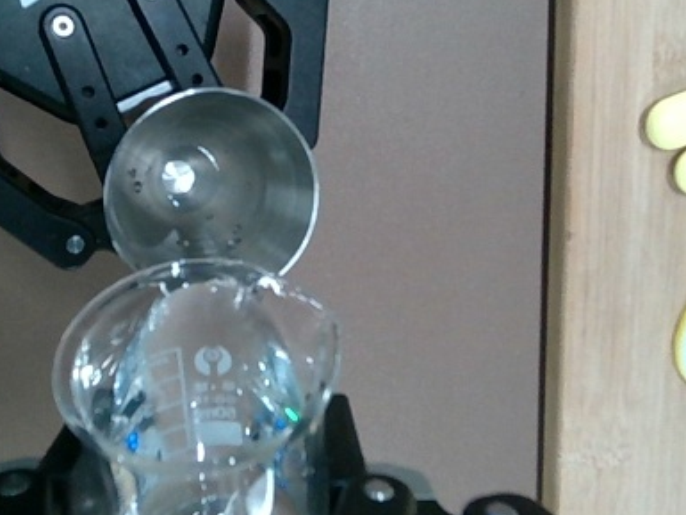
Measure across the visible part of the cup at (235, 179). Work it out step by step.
Real size: about 4.8 cm
Edge pixels: (108, 175), (318, 183)
Apparent size = sqrt((318 - 108)^2 + (183 - 175)^2) = 210 px
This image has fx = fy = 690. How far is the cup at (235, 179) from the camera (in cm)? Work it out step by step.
Depth = focal length * real size / apparent size = 690 * 4.8 / 210 = 15.8 cm
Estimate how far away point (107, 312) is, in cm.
13.8
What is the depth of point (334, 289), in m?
0.30
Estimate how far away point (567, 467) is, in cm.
31.5
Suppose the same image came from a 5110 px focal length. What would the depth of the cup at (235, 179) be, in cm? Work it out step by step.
Depth = focal length * real size / apparent size = 5110 * 4.8 / 210 = 116.8 cm
